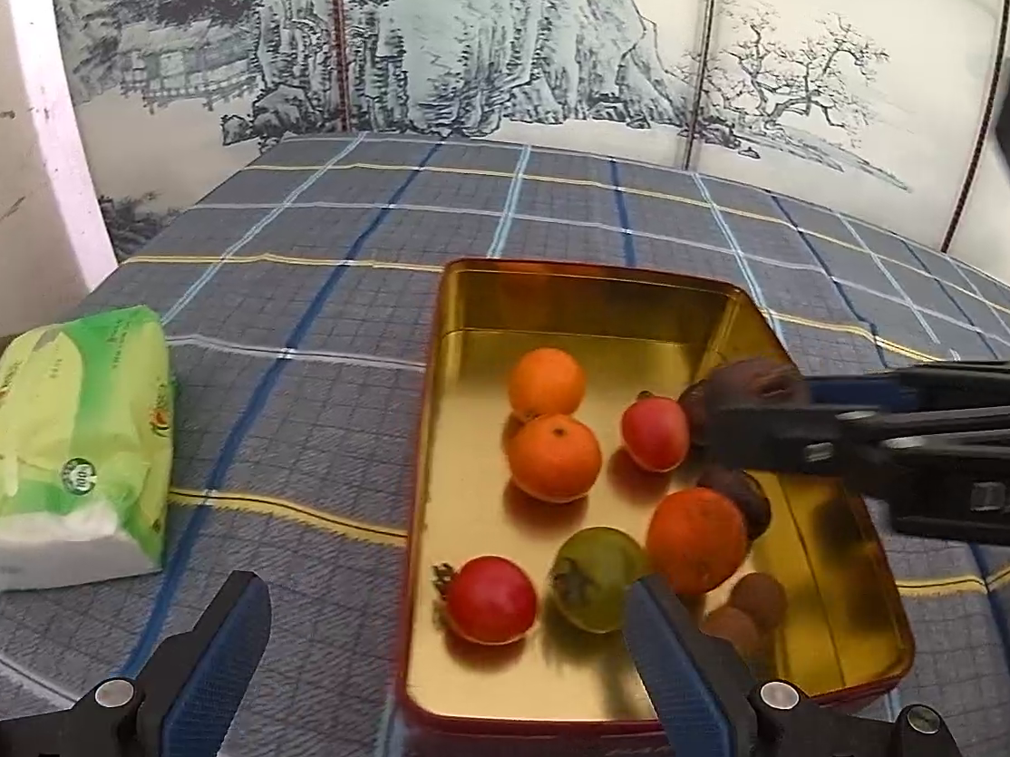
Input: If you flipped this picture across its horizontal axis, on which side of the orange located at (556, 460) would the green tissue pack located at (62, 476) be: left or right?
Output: left
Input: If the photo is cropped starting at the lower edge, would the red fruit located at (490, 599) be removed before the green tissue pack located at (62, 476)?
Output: yes
